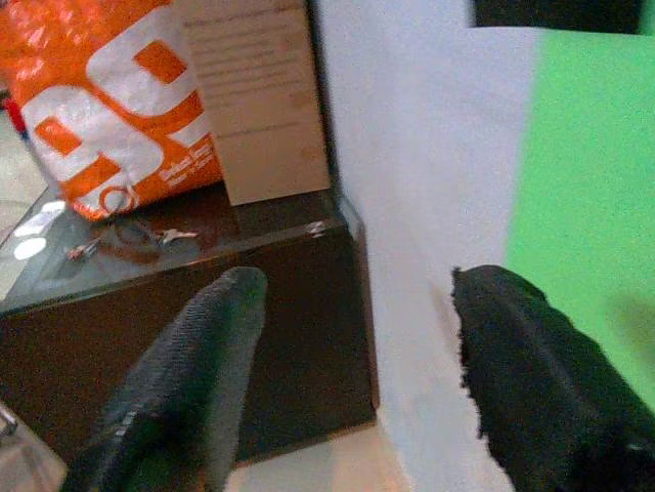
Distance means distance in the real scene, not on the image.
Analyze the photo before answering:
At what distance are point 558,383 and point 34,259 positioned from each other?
2.637 feet

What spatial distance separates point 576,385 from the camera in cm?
6.1

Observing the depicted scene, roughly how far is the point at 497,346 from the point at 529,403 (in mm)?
13

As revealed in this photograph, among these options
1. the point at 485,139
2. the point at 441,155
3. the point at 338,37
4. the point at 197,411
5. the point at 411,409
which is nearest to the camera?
the point at 197,411

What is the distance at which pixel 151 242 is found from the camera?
0.657 m

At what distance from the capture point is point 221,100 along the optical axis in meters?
0.614

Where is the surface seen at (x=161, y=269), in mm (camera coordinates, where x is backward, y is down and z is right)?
(-595, 39, -239)

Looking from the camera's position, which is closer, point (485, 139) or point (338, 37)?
point (485, 139)

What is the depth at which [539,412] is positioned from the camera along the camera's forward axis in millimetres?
65

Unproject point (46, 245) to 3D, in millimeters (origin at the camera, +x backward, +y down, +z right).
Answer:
(-711, 6, -485)

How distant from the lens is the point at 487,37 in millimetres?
236

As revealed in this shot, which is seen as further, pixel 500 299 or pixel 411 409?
pixel 411 409

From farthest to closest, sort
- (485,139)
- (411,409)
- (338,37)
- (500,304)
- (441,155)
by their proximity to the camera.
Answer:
(411,409) > (338,37) > (441,155) > (485,139) > (500,304)

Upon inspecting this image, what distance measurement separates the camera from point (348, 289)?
2.278ft

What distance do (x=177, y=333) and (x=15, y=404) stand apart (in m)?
0.789

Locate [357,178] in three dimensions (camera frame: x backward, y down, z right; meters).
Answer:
(-0.605, -0.092, 0.046)

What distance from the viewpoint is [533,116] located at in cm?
21.5

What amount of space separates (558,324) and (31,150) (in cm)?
95.5

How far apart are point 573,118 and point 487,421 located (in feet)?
0.537

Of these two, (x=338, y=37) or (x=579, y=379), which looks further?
(x=338, y=37)

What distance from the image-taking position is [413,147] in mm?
383

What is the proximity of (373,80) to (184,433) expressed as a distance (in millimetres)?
440

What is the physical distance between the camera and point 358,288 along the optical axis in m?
0.703
